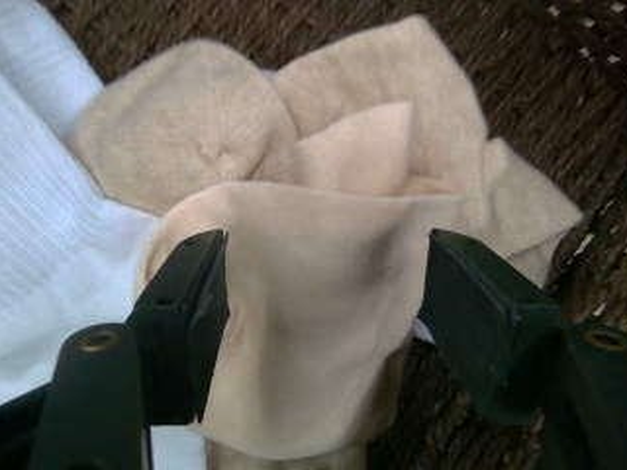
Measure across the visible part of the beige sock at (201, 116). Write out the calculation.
Real span ≈ 5.8 cm
Edge pixels: (98, 183), (262, 77)
Span in pixels = √((262 − 98)² + (183 − 77)²) = 195 px
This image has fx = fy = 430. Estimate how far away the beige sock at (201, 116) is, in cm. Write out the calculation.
Distance = focal length × real span ÷ span in pixels = 430 × 5.8 ÷ 195 = 12.8 cm
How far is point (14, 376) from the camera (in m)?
0.133
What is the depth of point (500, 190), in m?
0.142
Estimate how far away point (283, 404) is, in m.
0.110
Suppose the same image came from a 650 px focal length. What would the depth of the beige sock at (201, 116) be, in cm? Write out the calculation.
Distance = focal length × real span ÷ span in pixels = 650 × 5.8 ÷ 195 = 19.3 cm
